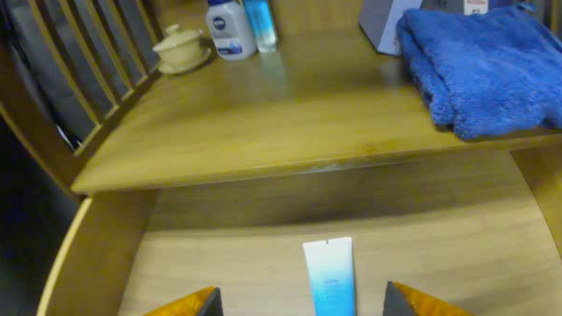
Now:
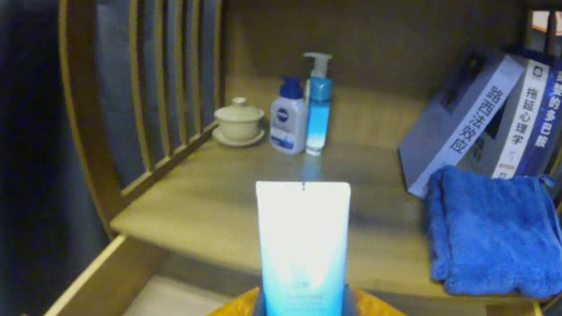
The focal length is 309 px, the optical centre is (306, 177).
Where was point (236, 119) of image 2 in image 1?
[174, 45]
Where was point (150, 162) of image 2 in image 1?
[98, 117]
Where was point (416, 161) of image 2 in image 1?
[375, 21]
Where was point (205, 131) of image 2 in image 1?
[151, 71]
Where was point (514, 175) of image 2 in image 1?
[488, 9]
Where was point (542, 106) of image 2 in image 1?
out of view
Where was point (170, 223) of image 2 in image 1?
[130, 161]
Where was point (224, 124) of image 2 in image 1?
[165, 55]
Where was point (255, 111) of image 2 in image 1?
[193, 33]
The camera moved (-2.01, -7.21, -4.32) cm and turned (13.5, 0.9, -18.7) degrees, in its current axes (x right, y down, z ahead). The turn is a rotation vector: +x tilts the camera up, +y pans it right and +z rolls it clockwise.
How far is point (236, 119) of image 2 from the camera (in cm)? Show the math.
In image 1: (174, 45)
Lens distortion: too large to triangulate
Depth ≈ 46.4 cm
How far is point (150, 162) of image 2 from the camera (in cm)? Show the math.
In image 1: (98, 117)
Lens distortion: too large to triangulate
Depth ≈ 37.8 cm
